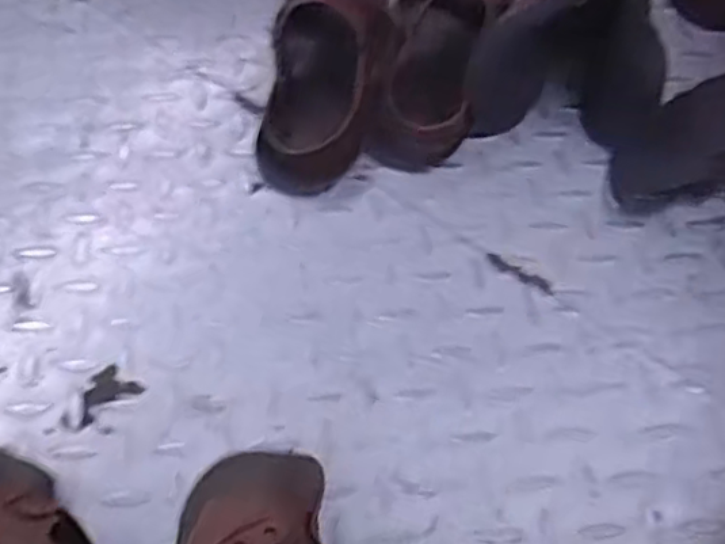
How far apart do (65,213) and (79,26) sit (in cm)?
20.7

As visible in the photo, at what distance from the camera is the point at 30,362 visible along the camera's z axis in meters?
0.56

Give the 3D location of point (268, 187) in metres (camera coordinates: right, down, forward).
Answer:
(-0.072, -0.064, 0.650)

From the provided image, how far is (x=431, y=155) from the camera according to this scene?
0.66 metres

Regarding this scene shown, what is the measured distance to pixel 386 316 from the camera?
1.936 feet

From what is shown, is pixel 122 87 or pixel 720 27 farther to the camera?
pixel 720 27

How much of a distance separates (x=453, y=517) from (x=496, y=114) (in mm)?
336

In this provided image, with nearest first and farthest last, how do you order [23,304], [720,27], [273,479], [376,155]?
[273,479], [23,304], [376,155], [720,27]

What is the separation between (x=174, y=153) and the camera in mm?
667

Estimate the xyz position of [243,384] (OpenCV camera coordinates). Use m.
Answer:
(-0.079, 0.074, 0.557)

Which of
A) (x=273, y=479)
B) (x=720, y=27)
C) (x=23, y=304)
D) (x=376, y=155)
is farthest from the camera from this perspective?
(x=720, y=27)

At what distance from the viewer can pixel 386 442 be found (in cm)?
53.8

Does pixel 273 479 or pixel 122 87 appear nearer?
pixel 273 479

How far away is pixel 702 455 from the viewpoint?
21.42 inches

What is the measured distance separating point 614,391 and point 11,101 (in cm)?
51.4

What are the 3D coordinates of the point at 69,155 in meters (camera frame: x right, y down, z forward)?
(-0.229, -0.091, 0.660)

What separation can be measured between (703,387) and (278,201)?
12.83 inches

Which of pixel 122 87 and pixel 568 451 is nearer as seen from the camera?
pixel 568 451

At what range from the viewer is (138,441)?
0.53m

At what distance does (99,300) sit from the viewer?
1.925 feet

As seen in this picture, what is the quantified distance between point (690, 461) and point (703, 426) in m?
0.03

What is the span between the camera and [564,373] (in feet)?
1.88

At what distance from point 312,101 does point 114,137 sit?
0.16m
